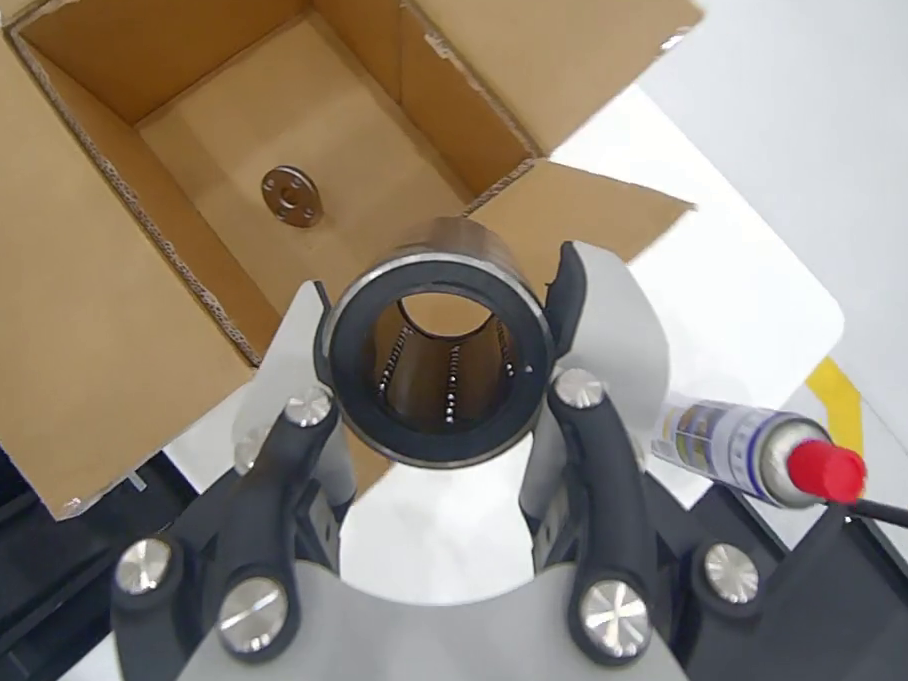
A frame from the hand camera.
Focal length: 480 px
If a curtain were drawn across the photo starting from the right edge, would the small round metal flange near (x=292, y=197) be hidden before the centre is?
no

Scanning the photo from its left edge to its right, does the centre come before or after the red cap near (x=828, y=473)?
before

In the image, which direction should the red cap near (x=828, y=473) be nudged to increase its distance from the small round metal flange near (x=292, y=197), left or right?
right

